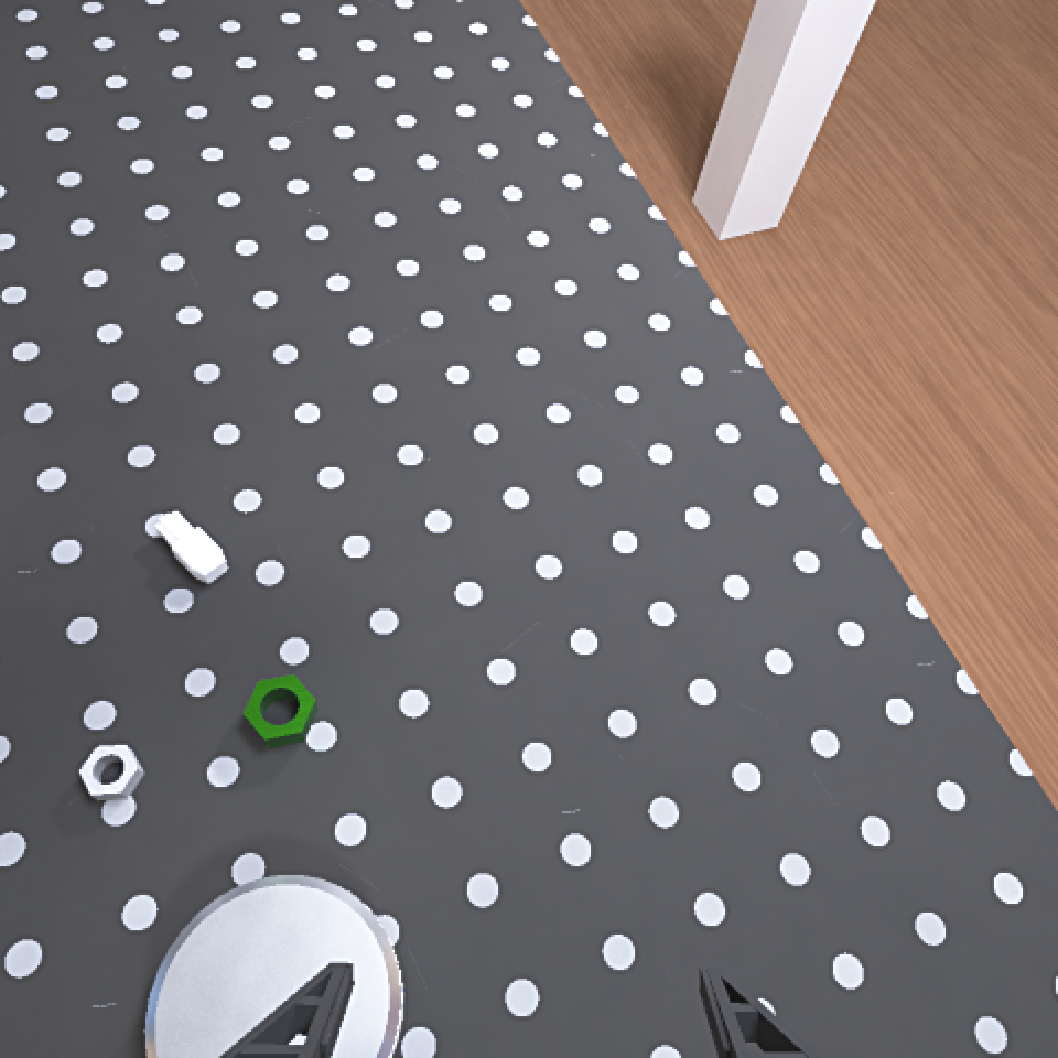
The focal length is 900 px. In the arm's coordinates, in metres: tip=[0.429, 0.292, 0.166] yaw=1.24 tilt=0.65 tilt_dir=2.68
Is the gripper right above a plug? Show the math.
Plug: pixel (192, 547)
Where the gripper would land if it went straight down: (466, 1013)
Error right in the image: about -0.135 m
Error up in the image: about 0.183 m
Image right, in the arm's axes = (cos(yaw), sin(yaw)) = (cos(1.24), sin(1.24)) = (0.325, 0.946)
Image up, in the arm's axes = (-sin(yaw), cos(yaw)) = (-0.946, 0.325)
Move = error right * image right + error up * image up = -0.135 * (0.325, 0.946) + 0.183 * (-0.946, 0.325) = (-0.217, -0.068) m
New position = tip + move = (0.429, 0.292) + (-0.217, -0.068) = (0.212, 0.224) m
Length of the move = sqrt((-0.217)^2 + (-0.068)^2) = 0.227 m
Lined up (within 0.02 m)? 0.227 >= 0.02, so no
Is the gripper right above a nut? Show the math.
Nut: pixel (267, 697)
Where the gripper would land if it went straight down: (466, 1013)
Error right in the image: about -0.091 m
Error up in the image: about 0.116 m
Image right, in the arm's axes = (cos(yaw), sin(yaw)) = (cos(1.24), sin(1.24)) = (0.325, 0.946)
Image up, in the arm's axes = (-sin(yaw), cos(yaw)) = (-0.946, 0.325)
Move = error right * image right + error up * image up = -0.091 * (0.325, 0.946) + 0.116 * (-0.946, 0.325) = (-0.139, -0.048) m
New position = tip + move = (0.429, 0.292) + (-0.139, -0.048) = (0.290, 0.244) m
Length of the move = sqrt((-0.139)^2 + (-0.048)^2) = 0.147 m
Lined up (within 0.02 m)? 0.147 >= 0.02, so no
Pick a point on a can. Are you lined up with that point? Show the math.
Can: pixel (270, 964)
Where the gripper would land if it went straight down: (466, 1013)
Error right in the image: about -0.070 m
Error up in the image: about 0.013 m
Image right, in the arm's axes = (cos(yaw), sin(yaw)) = (cos(1.24), sin(1.24)) = (0.325, 0.946)
Image up, in the arm's axes = (-sin(yaw), cos(yaw)) = (-0.946, 0.325)
Move = error right * image right + error up * image up = -0.070 * (0.325, 0.946) + 0.013 * (-0.946, 0.325) = (-0.035, -0.062) m
New position = tip + move = (0.429, 0.292) + (-0.035, -0.062) = (0.394, 0.230) m
Length of the move = sqrt((-0.035)^2 + (-0.062)^2) = 0.071 m
Lined up (within 0.02 m)? 0.071 >= 0.02, so no
